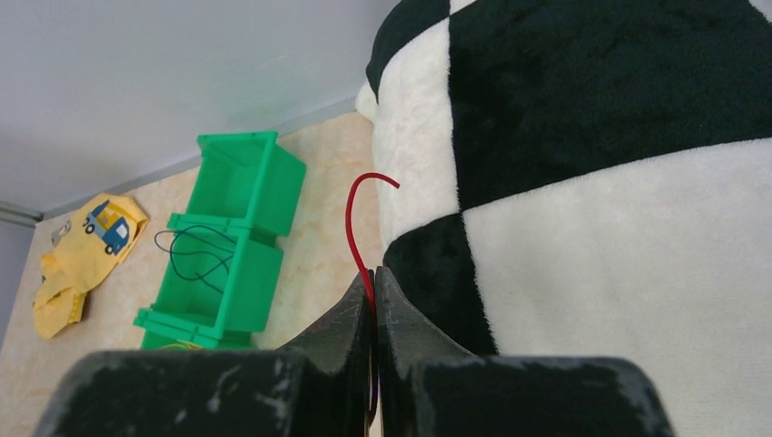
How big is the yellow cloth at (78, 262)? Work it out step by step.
Real span ≈ 25.4 cm
Opposite edges: (34, 323), (127, 197)
Span in pixels = sqrt((127 - 34)^2 + (323 - 197)^2) = 157 px
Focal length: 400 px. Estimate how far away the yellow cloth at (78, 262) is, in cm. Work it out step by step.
Depth = focal length * real span / span in pixels = 400 * 25.4 / 157 = 64.7 cm
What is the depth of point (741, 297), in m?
0.15
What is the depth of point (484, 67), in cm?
23.4
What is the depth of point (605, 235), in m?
0.17
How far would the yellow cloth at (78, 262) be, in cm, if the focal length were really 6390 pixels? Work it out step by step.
Depth = focal length * real span / span in pixels = 6390 * 25.4 / 157 = 1033.8 cm
